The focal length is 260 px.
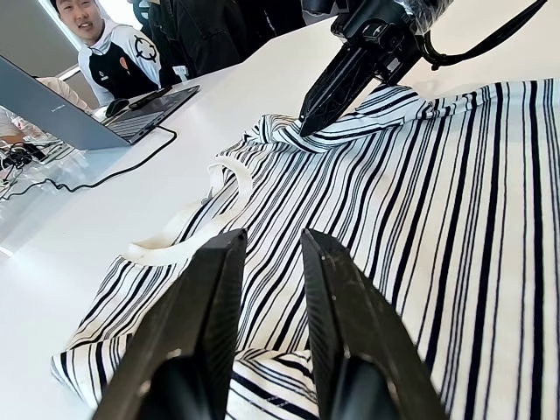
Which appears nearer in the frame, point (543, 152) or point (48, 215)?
point (543, 152)

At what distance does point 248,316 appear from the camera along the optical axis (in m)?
0.170

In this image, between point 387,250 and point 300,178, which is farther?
point 300,178

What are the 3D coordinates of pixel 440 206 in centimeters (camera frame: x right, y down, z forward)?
(10.5, -1.2, 17.4)

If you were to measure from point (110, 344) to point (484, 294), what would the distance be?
223 mm

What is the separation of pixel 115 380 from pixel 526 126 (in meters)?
0.274

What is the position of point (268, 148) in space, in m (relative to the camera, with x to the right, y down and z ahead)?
(-0.016, -0.093, 0.321)

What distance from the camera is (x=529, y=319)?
11.5 cm

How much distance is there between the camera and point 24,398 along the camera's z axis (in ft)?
0.659

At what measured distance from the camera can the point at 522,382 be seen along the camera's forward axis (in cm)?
10.2

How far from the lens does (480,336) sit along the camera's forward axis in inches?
4.68

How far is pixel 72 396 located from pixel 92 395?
0.124 ft

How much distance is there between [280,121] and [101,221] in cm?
28.9

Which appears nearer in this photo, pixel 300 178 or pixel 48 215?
pixel 300 178

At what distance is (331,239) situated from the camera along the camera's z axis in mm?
83

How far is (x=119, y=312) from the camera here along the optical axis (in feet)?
0.737

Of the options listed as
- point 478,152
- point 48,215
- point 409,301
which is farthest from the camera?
point 48,215

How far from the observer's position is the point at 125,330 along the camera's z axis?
0.208 metres

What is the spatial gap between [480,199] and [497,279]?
5.7cm

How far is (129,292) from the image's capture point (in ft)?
0.771

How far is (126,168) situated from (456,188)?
20.53 inches

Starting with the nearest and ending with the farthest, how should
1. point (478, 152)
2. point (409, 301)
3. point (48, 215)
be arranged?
point (409, 301)
point (478, 152)
point (48, 215)

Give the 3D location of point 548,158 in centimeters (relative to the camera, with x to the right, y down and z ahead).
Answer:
(17.0, -4.2, 16.7)
